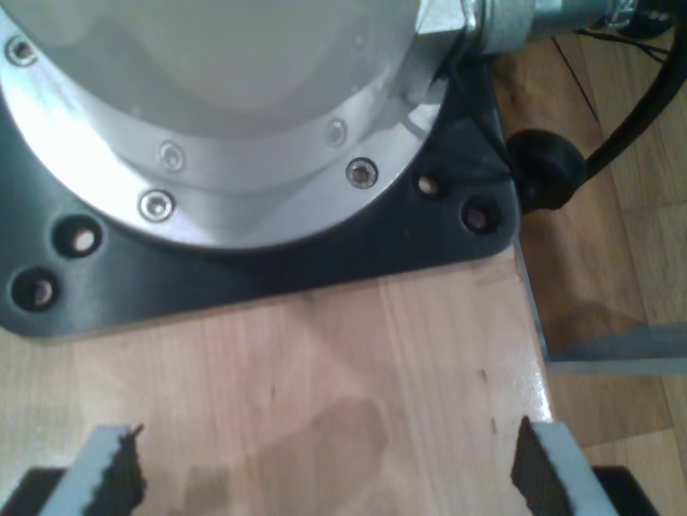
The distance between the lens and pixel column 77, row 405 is 18 cm.
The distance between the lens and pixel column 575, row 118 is 114 cm.
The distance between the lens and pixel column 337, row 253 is 17 cm.
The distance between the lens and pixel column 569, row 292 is 108 cm.
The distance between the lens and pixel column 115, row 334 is 18 cm.
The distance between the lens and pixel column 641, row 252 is 111 cm.
